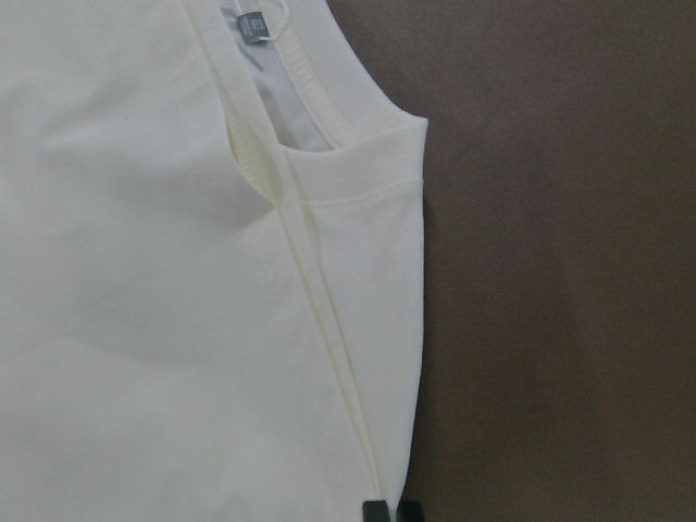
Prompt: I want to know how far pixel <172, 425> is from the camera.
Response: Roughly 8.4 inches

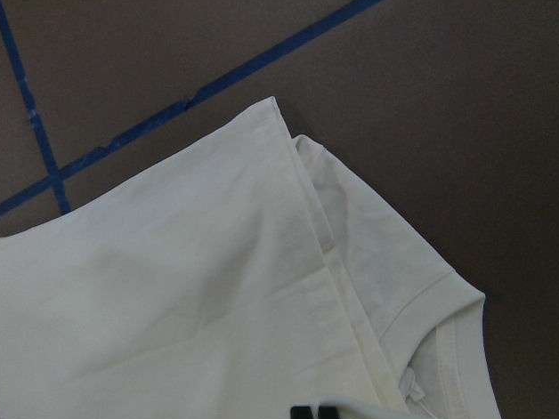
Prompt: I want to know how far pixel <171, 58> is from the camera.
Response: Roughly 12.3 inches

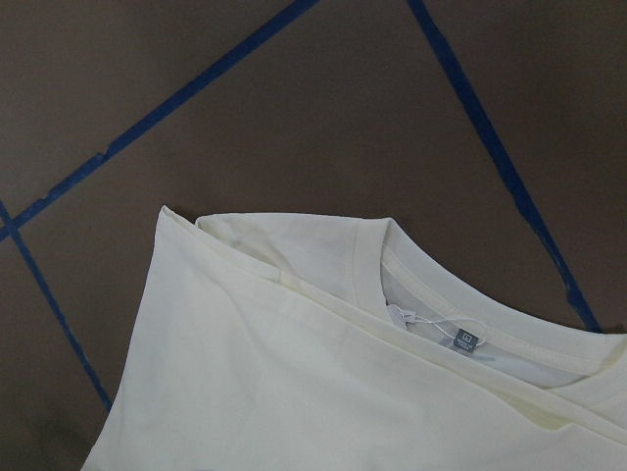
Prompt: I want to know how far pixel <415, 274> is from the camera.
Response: Roughly 12.5 inches

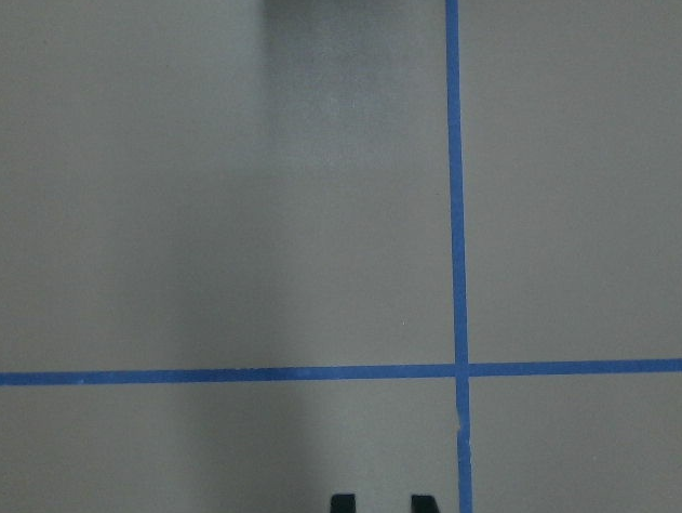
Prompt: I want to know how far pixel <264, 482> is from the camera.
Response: Roughly 14.9 inches

